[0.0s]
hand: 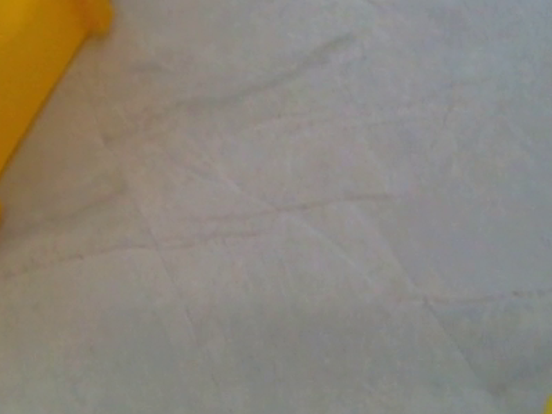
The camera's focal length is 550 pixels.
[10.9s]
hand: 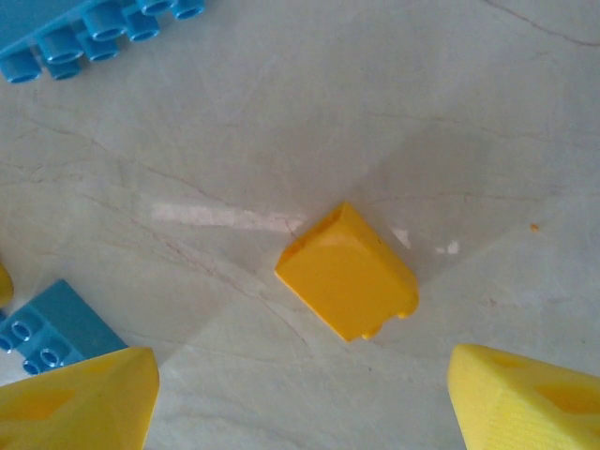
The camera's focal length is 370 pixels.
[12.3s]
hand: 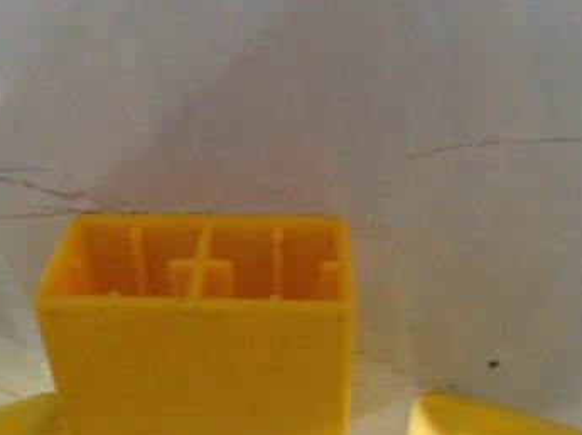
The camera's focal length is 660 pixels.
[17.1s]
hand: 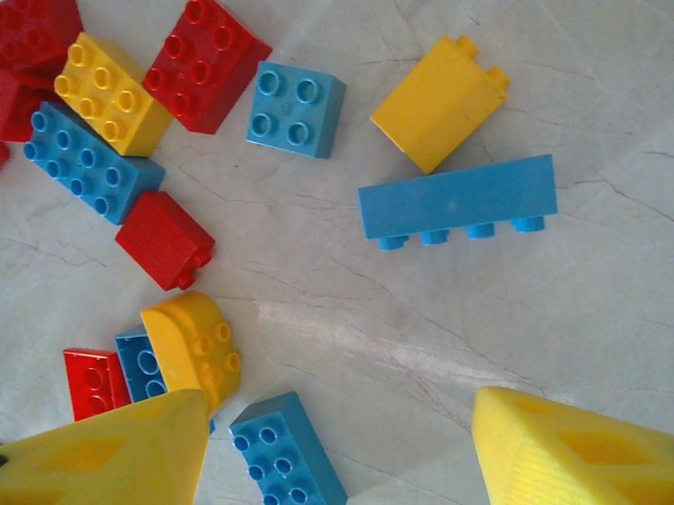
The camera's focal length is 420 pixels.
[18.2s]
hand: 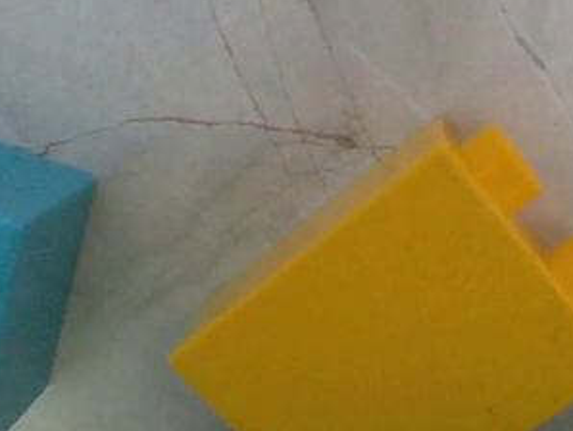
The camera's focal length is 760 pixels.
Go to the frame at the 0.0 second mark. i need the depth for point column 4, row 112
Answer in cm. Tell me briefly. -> Around 17.1 cm.
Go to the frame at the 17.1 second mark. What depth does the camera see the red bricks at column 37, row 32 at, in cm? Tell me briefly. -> The depth is 18.9 cm.
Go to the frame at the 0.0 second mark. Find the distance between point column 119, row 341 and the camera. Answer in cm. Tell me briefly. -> Its depth is about 14.2 cm.
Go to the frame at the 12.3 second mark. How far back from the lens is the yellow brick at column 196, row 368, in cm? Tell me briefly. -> It's 6.9 cm away.
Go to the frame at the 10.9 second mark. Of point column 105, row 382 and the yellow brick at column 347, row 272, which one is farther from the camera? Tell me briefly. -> The yellow brick at column 347, row 272 is deeper.
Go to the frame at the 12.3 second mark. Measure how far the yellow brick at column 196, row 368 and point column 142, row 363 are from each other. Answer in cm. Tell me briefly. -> Roughly 0.6 cm.
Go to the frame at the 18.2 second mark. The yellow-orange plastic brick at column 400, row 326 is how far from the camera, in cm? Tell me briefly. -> 7.8 cm from the camera.
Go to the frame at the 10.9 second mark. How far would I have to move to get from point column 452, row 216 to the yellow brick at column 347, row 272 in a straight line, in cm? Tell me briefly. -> About 3.9 cm apart.
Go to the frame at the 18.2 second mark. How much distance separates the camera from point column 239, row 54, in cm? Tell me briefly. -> Roughly 8.8 cm from the viewpoint.
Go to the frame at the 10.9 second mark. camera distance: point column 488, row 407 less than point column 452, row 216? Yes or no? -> yes
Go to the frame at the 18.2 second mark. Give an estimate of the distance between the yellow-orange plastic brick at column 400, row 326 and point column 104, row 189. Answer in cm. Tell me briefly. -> It comes to 4.1 cm.
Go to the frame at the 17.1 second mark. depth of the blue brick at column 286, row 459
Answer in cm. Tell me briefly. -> The depth is 19.0 cm.
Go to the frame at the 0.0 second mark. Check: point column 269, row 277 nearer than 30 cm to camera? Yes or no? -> yes
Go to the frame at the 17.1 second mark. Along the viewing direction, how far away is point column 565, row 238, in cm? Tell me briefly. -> It's 15.8 cm away.
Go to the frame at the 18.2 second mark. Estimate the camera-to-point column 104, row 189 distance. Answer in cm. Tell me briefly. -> 9.6 cm from the camera.
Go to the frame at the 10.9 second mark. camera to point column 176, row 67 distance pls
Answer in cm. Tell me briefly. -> Point column 176, row 67 sits about 11.7 cm away.
